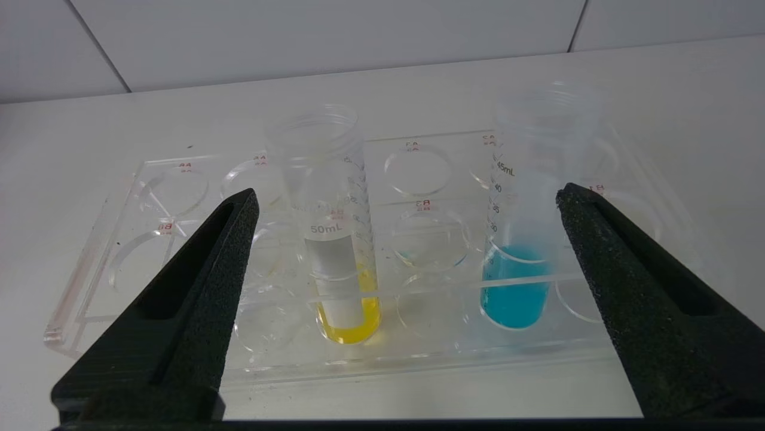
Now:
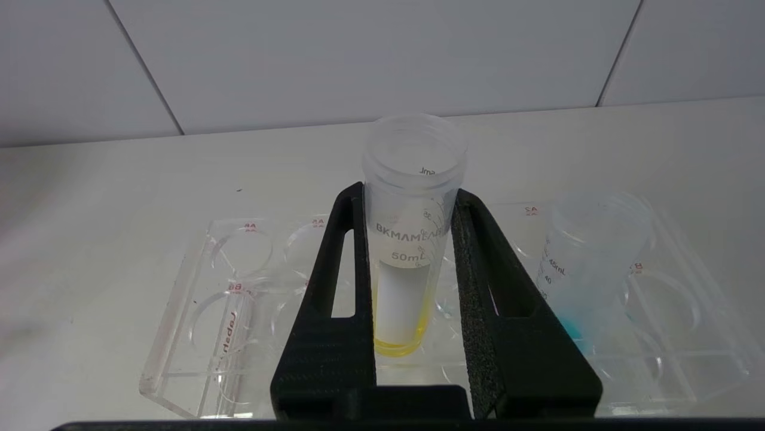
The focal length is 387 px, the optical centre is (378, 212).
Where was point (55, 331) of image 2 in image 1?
out of view
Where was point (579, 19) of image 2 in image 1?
out of view
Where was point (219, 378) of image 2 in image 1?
hidden
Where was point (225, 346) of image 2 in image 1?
hidden
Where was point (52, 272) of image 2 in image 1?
out of view
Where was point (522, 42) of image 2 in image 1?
out of view
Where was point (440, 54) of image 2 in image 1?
out of view
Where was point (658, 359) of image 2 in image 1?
hidden
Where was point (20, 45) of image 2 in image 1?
out of view
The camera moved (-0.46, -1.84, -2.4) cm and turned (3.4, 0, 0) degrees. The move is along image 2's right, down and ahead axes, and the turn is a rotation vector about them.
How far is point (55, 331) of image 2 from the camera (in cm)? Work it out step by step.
In image 1: out of view, so can't triangulate
Estimated depth ≈ 25.4 cm
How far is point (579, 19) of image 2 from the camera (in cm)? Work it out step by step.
In image 1: out of view, so can't triangulate
Estimated depth ≈ 31.1 cm
